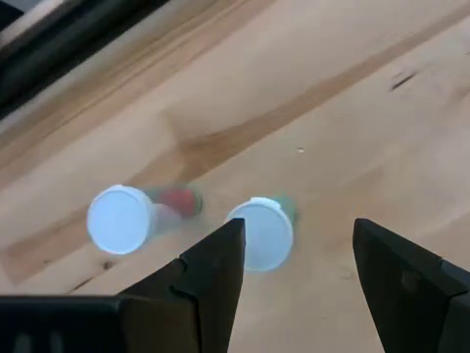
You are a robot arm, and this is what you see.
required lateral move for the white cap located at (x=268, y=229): Left.
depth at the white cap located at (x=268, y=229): 10.9 cm.
